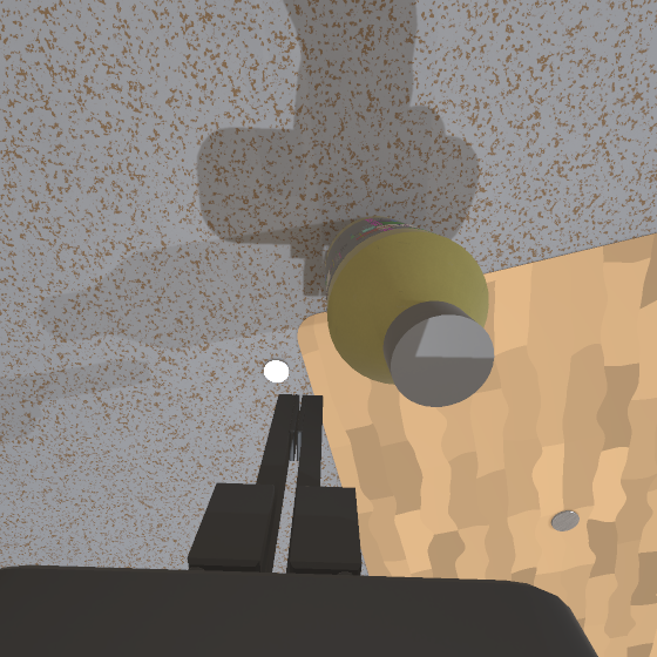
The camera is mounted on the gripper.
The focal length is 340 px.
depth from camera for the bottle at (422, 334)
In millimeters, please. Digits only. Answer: 95
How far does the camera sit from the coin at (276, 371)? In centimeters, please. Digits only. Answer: 25
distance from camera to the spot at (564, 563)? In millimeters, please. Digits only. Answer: 343
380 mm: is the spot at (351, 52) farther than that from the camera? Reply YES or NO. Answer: NO
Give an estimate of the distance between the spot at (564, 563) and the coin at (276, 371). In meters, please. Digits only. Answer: 0.36
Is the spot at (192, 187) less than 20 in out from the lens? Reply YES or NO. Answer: YES
